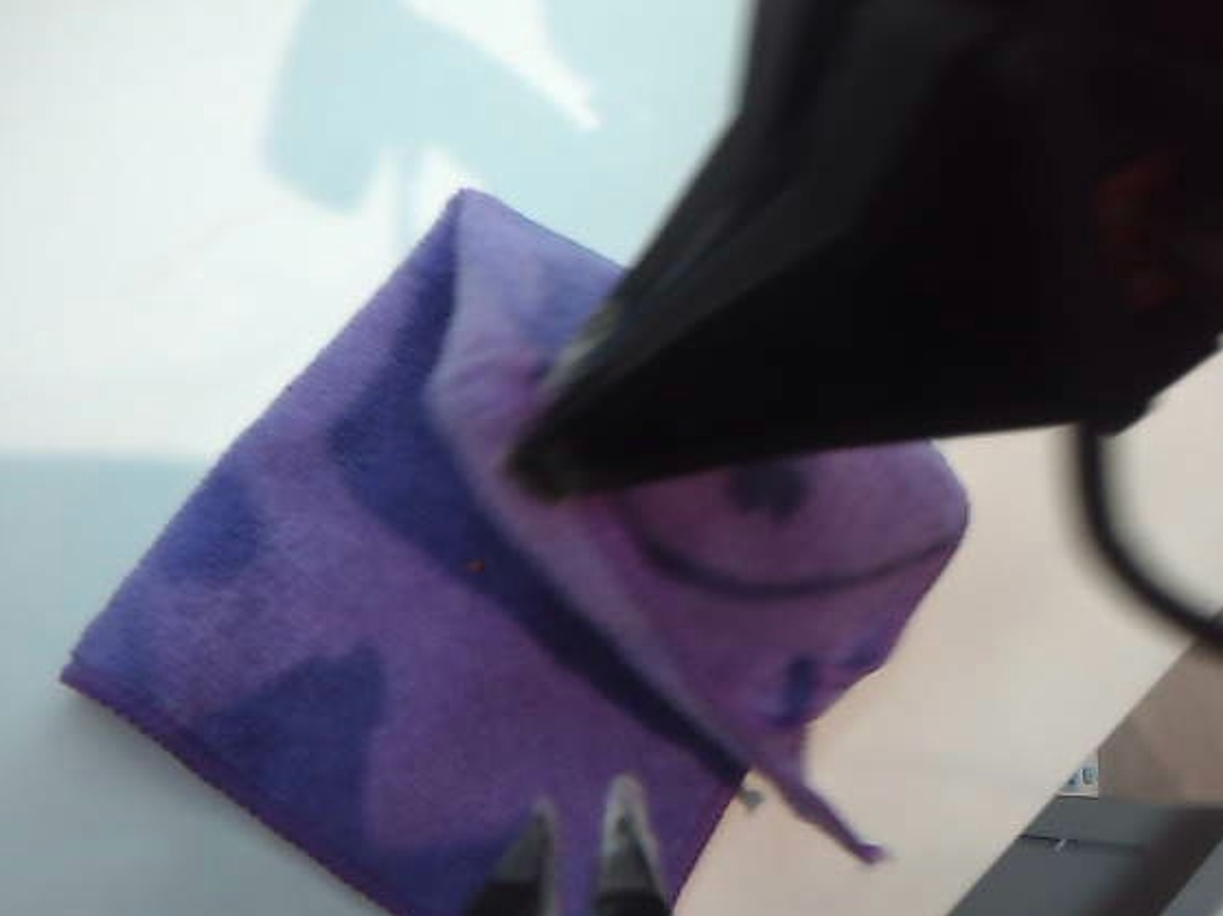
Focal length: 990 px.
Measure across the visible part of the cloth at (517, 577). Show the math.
Real size ≈ 17.4 cm
Endpoints: (273, 403), (805, 782)
Size in the image = √((805 - 273)² + (782 - 403)²) = 653 px
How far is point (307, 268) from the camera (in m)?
0.256
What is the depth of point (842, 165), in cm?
11.9
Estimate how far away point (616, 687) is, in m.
0.254
